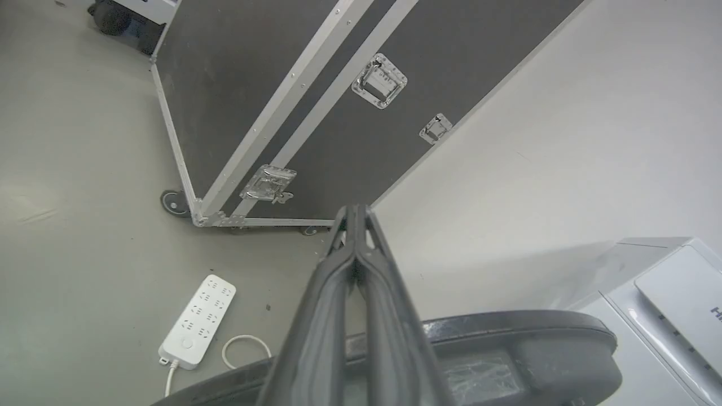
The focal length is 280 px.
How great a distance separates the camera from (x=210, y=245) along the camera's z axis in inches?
32.48

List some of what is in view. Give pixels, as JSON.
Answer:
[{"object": "white power strip", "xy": [198, 321]}, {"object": "dark flight case", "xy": [271, 101]}]
